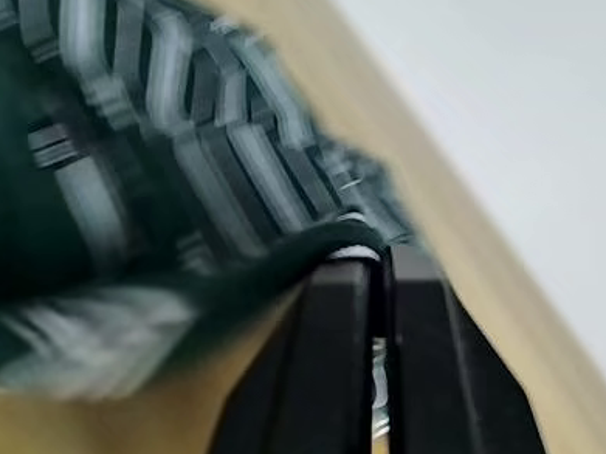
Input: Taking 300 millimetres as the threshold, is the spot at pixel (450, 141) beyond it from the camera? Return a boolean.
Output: true
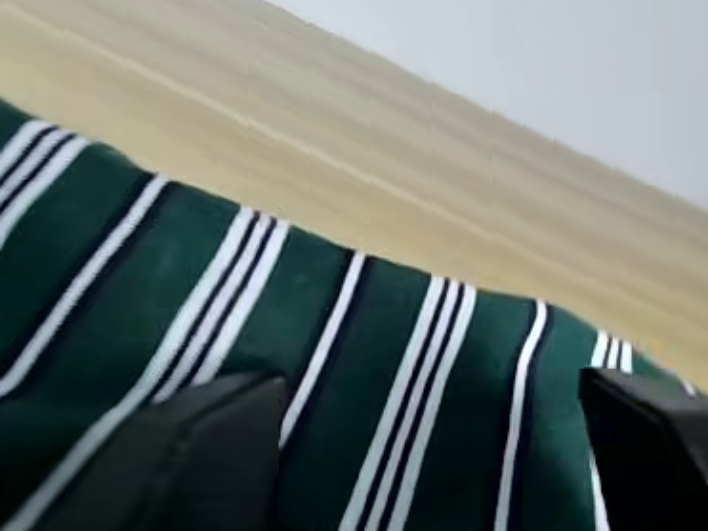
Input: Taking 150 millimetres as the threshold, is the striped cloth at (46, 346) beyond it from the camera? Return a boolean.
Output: false
